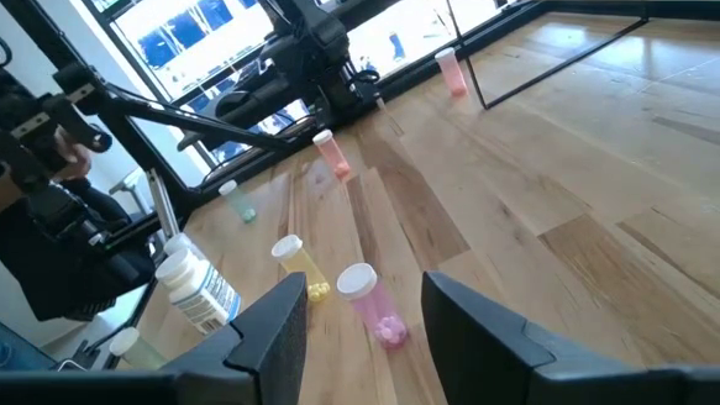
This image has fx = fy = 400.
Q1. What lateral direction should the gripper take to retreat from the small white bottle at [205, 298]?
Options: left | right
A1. right

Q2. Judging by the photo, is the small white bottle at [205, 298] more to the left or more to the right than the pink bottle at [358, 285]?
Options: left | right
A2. left

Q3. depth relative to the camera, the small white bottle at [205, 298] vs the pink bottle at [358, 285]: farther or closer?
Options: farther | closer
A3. farther

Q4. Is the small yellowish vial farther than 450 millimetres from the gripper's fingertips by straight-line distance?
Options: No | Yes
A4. No

